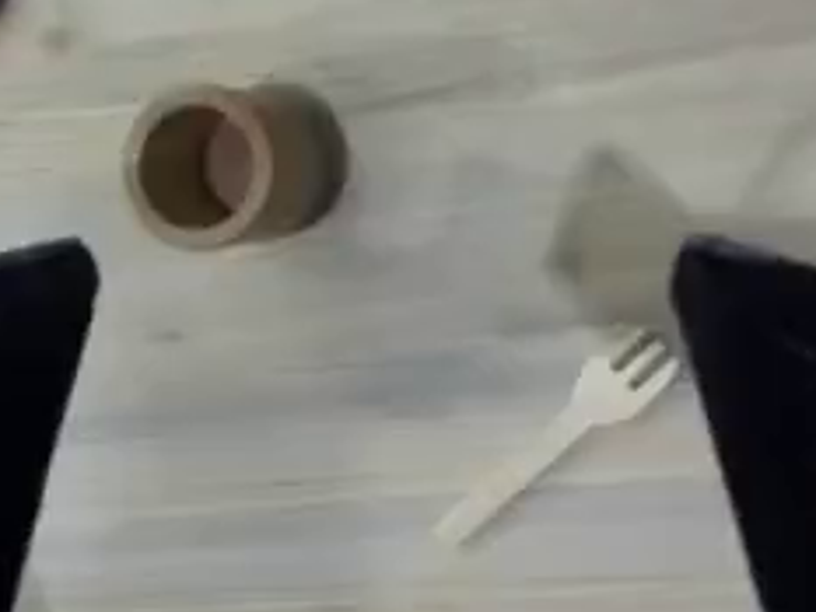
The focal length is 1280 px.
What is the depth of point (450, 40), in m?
0.48
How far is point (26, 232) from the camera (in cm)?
53.4
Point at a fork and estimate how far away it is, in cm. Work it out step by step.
Location: (625, 375)
Opposite edges: (463, 497), (666, 348)
Size in pixels = sqrt((666 - 463)**2 + (497 - 348)**2) = 252 px
True size ~ 9.5 cm
Distance from the camera = focal length * true size / size in pixels = 1280 * 9.5 / 252 = 48.3 cm
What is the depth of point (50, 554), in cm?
53.4
